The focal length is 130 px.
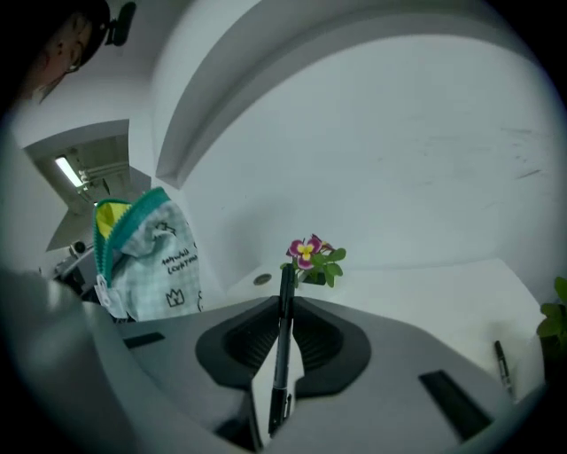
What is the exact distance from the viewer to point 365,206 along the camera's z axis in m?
0.286

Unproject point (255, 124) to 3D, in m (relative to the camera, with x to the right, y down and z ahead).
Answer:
(-0.097, -0.338, 0.359)

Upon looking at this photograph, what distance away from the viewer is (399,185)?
230 mm

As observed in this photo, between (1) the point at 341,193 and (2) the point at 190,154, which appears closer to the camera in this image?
(1) the point at 341,193

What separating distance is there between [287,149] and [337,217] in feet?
0.758

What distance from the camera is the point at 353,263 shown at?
345mm

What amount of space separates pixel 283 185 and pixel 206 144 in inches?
18.76

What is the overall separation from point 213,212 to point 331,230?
1.971 ft

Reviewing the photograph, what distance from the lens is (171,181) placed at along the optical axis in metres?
0.833

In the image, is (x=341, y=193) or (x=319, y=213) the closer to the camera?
(x=341, y=193)

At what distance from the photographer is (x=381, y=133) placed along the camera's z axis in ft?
0.695

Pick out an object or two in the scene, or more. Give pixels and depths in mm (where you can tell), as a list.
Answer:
- pouch (146, 258)
- pen (283, 319): 103 mm

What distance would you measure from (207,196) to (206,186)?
0.053 m

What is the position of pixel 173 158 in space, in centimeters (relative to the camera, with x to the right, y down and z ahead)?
(-73.0, -46.4, 65.4)

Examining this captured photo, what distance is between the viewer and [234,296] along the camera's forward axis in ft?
1.295

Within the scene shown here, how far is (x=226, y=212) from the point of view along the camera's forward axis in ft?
1.944

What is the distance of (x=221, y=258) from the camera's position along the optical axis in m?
0.794

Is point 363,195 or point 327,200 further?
point 327,200
